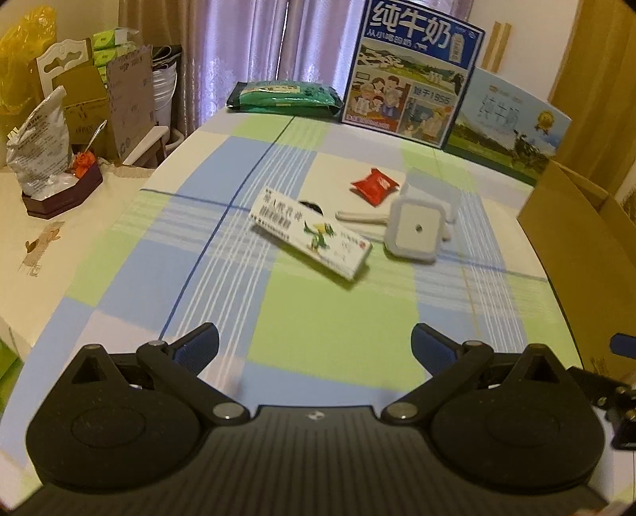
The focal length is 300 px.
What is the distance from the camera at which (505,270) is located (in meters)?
0.338

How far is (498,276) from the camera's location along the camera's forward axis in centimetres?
32.7

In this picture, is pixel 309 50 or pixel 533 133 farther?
pixel 309 50

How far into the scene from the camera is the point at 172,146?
1.304 metres

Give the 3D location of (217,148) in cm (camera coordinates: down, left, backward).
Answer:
(-15.9, 14.8, -41.1)

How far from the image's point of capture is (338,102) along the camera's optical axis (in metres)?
0.521

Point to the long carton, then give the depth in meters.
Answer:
(312, 237), 0.277 meters

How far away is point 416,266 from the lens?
315 mm

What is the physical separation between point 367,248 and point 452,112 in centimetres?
42.1

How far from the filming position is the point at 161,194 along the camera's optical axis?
32.4cm

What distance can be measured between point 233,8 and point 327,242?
4.790 feet

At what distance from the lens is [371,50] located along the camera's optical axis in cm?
43.4

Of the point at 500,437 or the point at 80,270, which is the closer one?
the point at 500,437

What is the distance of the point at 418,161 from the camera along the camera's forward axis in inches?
19.41

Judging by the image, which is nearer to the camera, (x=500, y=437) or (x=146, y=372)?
(x=500, y=437)

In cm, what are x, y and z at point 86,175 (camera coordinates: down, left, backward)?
(-23.1, 67.5, -66.0)

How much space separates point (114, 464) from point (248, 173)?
0.377 meters

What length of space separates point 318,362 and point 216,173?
275mm
